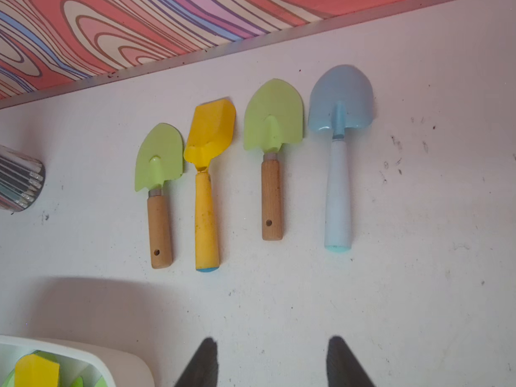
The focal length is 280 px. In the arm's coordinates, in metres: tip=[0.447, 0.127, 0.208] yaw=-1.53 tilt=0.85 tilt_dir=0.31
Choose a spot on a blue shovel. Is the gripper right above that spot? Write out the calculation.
Blue shovel: pixel (341, 100)
Going straight down, the gripper lands at: (329, 321)
Error right in the picture ~ 0.028 m
Error up in the picture ~ 0.207 m
Picture right, in the arm's axes = (cos(yaw), sin(yaw)) = (cos(-1.53), sin(-1.53)) = (0.041, -0.999)
Picture up, in the arm's axes = (-sin(yaw), cos(yaw)) = (0.999, 0.041)
Move = error right * picture right + error up * picture up = 0.028 * (0.041, -0.999) + 0.207 * (0.999, 0.041) = (0.208, -0.019) m
Goal = tip + move = (0.447, 0.127) + (0.208, -0.019) = (0.655, 0.108) m
Length of the move = sqrt(0.208**2 + (-0.019)**2) = 0.209 m
Lined up (within 0.02 m)? 0.209 >= 0.02, so no
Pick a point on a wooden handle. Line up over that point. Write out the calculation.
Wooden handle: pixel (156, 202)
Going straight down, the gripper lands at: (329, 321)
Error right in the picture ~ -0.194 m
Error up in the picture ~ 0.119 m
Picture right, in the arm's axes = (cos(yaw), sin(yaw)) = (cos(-1.53), sin(-1.53)) = (0.041, -0.999)
Picture up, in the arm's axes = (-sin(yaw), cos(yaw)) = (0.999, 0.041)
Move = error right * picture right + error up * picture up = -0.194 * (0.041, -0.999) + 0.119 * (0.999, 0.041) = (0.111, 0.199) m
Goal = tip + move = (0.447, 0.127) + (0.111, 0.199) = (0.558, 0.326) m
Length of the move = sqrt(0.111**2 + 0.199**2) = 0.228 m
Lined up to begin with (within 0.02 m)? 0.228 >= 0.02, so no
